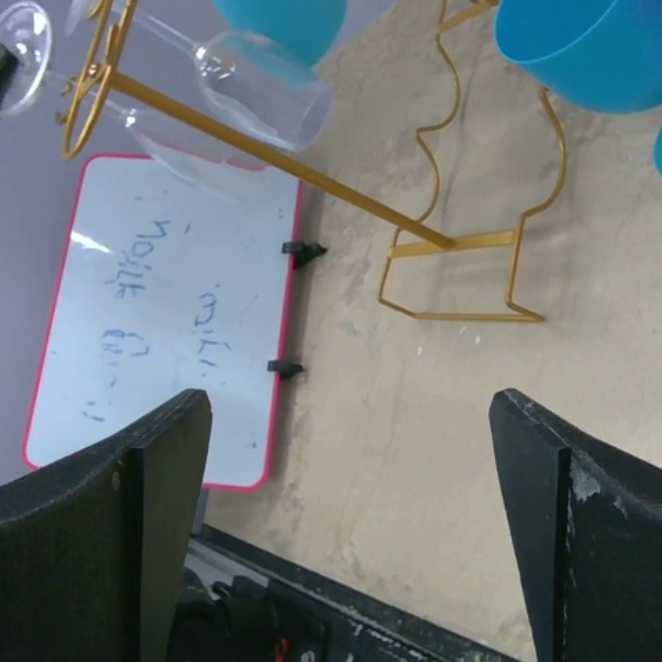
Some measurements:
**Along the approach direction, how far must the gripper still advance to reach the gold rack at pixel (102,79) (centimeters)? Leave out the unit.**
20

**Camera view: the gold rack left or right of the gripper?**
left

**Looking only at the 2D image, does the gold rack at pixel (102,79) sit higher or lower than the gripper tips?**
higher

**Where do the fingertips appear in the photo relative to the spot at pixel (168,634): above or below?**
above

